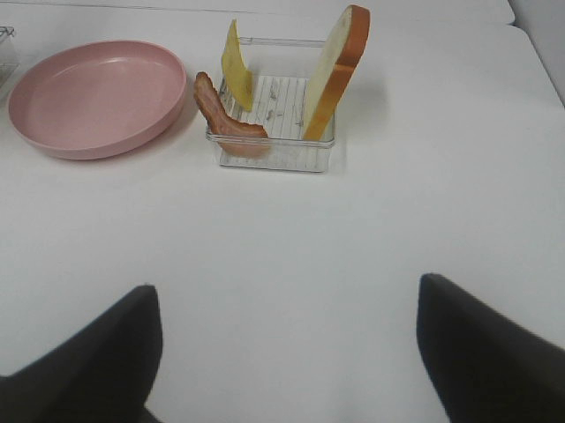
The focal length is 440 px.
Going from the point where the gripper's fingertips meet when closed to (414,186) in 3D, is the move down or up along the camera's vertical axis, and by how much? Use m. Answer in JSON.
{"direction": "up", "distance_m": 0.041}

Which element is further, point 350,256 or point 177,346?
point 350,256

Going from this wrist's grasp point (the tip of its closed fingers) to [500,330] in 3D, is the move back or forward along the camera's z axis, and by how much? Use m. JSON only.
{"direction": "back", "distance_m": 0.033}

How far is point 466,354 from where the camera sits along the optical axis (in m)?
0.094

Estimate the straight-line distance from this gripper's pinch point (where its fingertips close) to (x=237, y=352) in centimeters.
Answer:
25.2

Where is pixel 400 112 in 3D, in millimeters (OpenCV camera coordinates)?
(144, -102, 542)

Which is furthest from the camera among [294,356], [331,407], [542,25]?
[542,25]

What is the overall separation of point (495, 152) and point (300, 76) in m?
0.258

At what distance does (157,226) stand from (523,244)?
348mm

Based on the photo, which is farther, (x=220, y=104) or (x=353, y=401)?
(x=220, y=104)

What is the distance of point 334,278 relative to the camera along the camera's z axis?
39.3 cm

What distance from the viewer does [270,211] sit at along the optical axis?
444mm

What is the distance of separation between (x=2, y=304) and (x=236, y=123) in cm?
26.9

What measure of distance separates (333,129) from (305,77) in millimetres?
153

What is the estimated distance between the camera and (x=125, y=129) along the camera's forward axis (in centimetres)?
51.6

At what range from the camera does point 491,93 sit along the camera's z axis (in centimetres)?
56.3

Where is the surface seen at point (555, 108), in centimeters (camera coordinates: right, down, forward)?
(33.3, -10.6, 54.3)

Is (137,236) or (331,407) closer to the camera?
(331,407)

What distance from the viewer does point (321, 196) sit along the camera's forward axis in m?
0.457

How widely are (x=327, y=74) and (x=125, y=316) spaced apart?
0.386 meters

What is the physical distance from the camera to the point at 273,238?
1.385 feet

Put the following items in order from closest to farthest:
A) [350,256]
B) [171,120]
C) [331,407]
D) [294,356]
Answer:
[331,407]
[294,356]
[350,256]
[171,120]

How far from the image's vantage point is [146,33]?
659mm

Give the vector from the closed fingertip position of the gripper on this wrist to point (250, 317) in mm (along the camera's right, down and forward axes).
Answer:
(-27, 72, 250)

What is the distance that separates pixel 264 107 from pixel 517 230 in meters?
0.311

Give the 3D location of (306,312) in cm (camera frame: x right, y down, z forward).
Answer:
(2.1, 9.9, 37.3)

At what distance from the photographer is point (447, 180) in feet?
1.540
